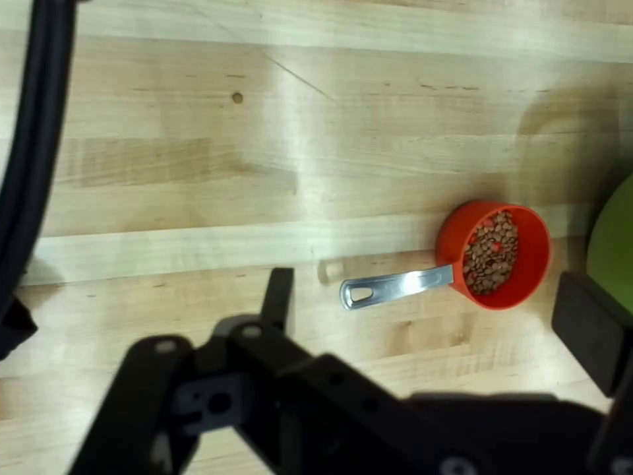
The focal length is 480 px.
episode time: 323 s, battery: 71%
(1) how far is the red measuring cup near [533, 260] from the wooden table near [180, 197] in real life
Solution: 0.243 m
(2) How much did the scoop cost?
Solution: The photo can't tell me that.
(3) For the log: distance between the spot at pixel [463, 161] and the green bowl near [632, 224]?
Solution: 0.116 m
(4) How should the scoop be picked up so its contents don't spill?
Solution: Grip it firmly by the metal handle and keep the cup level as you lift.
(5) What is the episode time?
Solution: 323 s
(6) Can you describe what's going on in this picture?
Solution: A measuring scoop with a metal handle lies on a light wooden surface, filled with small brown pieces and a few red ones. Black gripper parts reach in from the bottom of the view, and part of a green object shows at the right edge. A thick black cable or tube runs down the left side.
